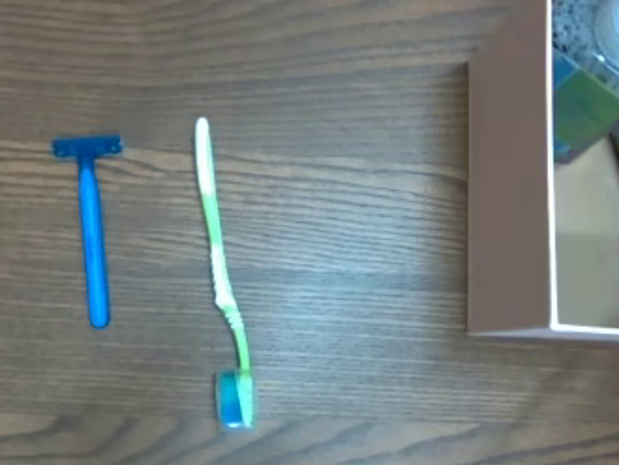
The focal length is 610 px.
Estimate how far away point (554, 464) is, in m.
0.38
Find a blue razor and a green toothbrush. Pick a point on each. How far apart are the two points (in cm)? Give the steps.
Blue razor: pixel (85, 149), depth ≈ 36.4 cm
Green toothbrush: pixel (235, 381), depth ≈ 35.3 cm
Difference in the image plane ≈ 16.5 cm
Depth difference = 36.4 − 35.3 = 1.1 cm
Distance = √(difference in the image plane² + depth difference²) = √(16.5² + 1.1²) = 16.5 cm
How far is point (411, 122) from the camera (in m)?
0.40
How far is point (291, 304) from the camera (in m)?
0.38
